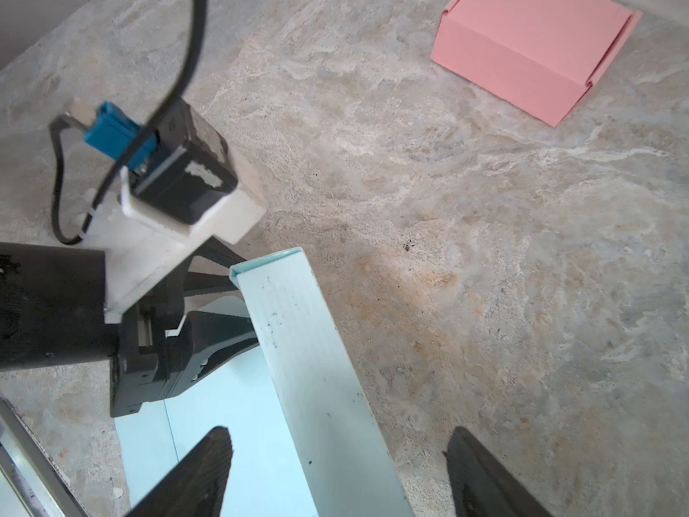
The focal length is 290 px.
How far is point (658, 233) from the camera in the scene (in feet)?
0.901

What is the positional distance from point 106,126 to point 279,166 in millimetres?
206

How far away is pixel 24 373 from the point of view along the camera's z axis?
0.785 feet

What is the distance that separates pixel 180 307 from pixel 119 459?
0.173 m

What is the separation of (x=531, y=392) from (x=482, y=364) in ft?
0.132

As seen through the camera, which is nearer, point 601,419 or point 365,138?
point 601,419

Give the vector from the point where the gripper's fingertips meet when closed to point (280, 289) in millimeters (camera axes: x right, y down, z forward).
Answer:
(-29, -41, 61)

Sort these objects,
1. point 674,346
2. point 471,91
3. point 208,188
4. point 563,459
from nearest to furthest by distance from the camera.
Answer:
point 208,188 < point 563,459 < point 674,346 < point 471,91

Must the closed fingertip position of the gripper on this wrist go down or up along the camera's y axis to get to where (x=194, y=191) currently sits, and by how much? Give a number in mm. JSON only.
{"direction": "up", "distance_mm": 80}

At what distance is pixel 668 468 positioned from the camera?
0.704 ft

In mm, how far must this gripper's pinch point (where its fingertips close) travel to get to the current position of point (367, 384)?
151

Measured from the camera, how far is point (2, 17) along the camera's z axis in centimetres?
38.8

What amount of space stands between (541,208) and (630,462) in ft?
0.650

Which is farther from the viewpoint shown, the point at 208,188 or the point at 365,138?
the point at 365,138

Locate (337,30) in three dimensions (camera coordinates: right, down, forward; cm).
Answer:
(-1.0, -25.2, 36.4)

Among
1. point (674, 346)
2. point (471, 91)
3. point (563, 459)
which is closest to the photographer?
point (563, 459)

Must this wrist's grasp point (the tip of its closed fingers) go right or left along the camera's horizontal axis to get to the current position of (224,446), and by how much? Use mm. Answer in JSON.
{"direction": "left", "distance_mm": 31}

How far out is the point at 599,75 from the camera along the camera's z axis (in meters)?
0.278

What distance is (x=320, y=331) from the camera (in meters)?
0.145

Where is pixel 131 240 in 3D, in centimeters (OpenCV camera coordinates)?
(-10.1, -0.8, 13.4)

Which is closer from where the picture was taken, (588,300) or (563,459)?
(563,459)

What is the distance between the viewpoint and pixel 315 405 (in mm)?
130

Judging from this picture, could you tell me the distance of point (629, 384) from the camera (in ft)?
0.766

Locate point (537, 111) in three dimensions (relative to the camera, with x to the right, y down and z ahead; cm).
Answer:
(19.3, -13.7, 31.1)

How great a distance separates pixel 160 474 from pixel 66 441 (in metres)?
0.088

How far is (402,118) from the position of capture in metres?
0.321

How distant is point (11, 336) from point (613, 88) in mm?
508
